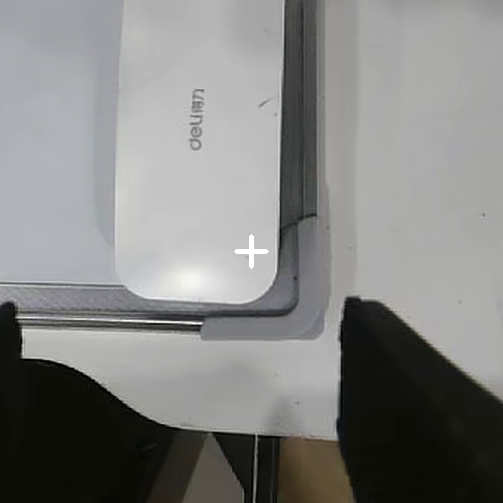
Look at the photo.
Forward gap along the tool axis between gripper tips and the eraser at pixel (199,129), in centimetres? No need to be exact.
15
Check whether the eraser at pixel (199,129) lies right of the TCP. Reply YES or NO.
YES.
